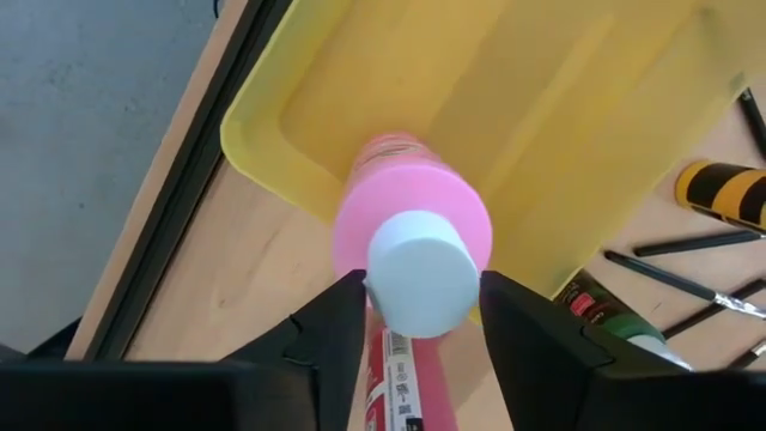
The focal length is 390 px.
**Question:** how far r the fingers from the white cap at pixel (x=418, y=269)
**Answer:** 2.0 cm

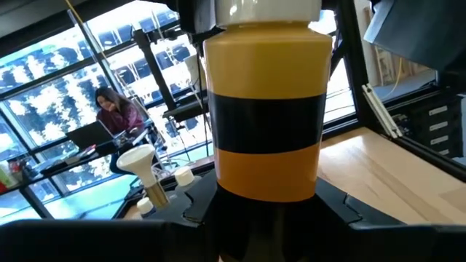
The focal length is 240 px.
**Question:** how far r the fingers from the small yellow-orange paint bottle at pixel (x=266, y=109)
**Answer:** 5.5 cm

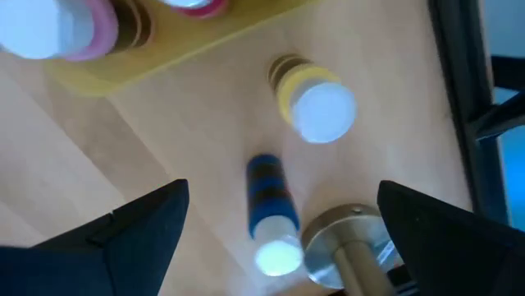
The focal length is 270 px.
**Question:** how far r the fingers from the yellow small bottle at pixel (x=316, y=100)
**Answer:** 4.0 cm

